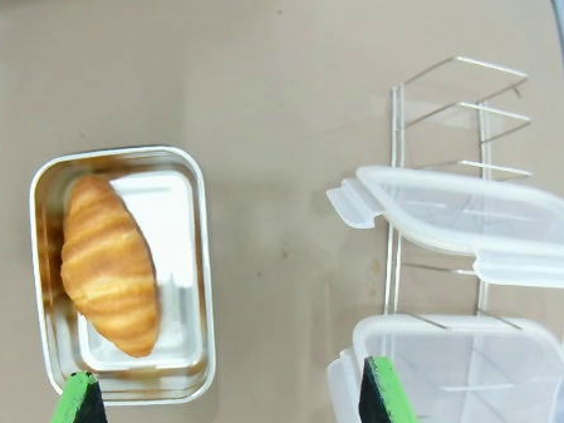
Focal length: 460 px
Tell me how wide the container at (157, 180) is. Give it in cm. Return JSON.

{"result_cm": 13.2}

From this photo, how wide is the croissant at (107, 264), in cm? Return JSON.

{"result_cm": 7.1}

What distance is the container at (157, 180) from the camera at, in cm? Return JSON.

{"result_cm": 36.3}

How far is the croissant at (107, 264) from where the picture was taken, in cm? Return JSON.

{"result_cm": 32.3}

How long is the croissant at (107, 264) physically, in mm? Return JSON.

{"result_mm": 134}

